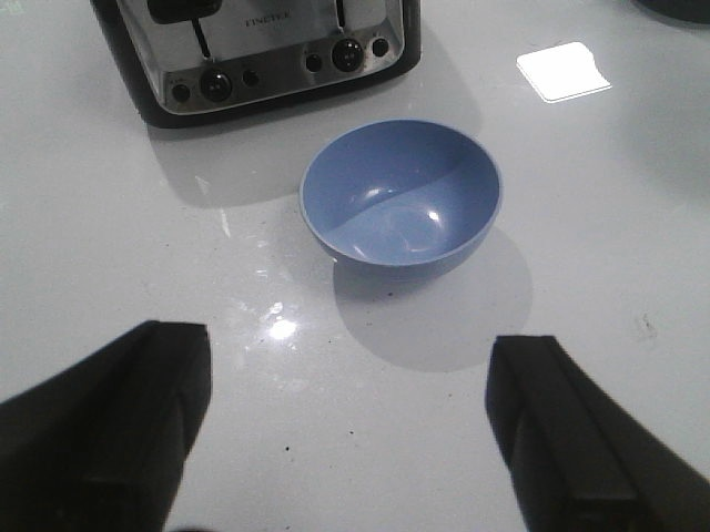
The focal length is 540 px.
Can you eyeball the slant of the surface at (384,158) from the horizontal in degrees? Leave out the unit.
65
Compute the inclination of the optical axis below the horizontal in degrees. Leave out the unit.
54
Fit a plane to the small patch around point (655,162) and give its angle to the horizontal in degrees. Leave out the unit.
0
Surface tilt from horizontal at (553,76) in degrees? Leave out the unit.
0
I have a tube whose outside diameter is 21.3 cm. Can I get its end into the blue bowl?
Nope
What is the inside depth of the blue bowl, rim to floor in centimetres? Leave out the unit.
5.5
